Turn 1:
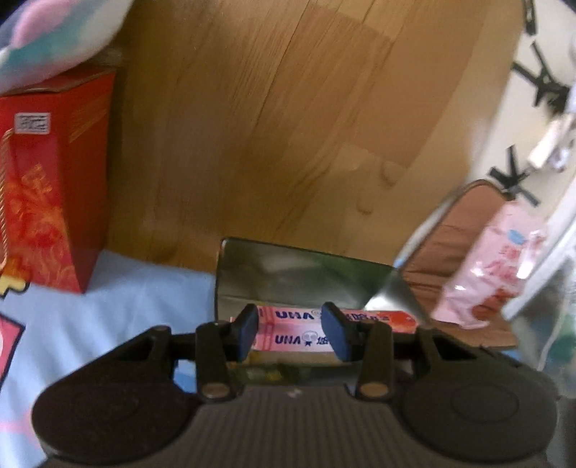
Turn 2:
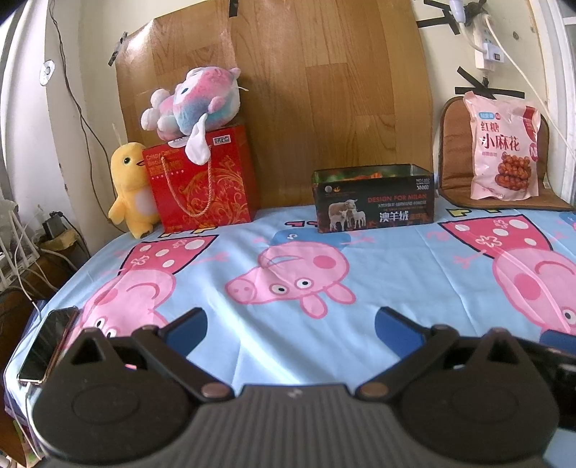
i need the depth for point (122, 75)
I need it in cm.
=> approx. 48.3 cm
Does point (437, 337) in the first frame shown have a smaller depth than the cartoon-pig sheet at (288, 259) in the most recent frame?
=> yes
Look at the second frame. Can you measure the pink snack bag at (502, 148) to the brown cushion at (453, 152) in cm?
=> approx. 12.5 cm
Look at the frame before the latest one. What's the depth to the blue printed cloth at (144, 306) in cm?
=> approx. 22.6 cm
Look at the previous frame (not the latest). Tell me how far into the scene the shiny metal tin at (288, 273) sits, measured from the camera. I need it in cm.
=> approx. 26.5 cm
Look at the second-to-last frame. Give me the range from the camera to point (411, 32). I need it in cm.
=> approx. 17.5 cm
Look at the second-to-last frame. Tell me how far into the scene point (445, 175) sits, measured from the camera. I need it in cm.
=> approx. 29.2 cm
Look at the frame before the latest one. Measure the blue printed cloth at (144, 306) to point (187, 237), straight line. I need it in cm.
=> approx. 10.4 cm
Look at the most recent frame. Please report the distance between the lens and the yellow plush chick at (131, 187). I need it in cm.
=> approx. 49.2 cm
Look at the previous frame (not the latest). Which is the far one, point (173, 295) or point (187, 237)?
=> point (187, 237)
